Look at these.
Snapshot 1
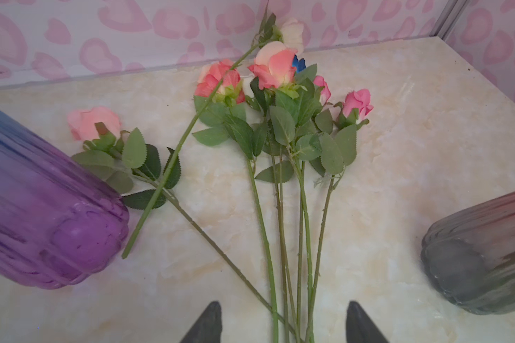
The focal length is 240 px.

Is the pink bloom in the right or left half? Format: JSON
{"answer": "left"}

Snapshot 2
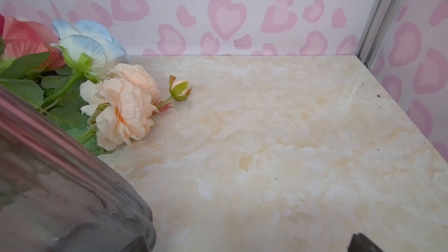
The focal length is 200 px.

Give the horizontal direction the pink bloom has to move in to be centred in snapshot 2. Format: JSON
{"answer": "right"}

